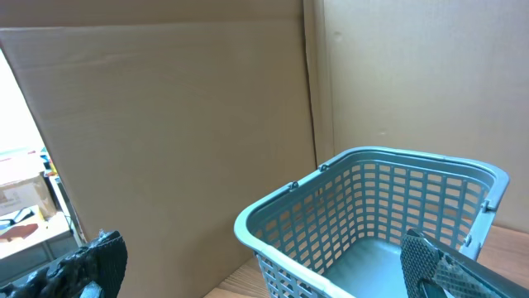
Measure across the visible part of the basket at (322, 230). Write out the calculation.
True span ≈ 36.2 cm
Opposite edges: (235, 223), (492, 221)
Span in pixels = √((492 − 235)² + (223 − 221)²) = 257 px
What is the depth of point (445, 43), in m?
0.67
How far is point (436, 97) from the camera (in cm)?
72.5
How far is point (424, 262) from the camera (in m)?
0.08
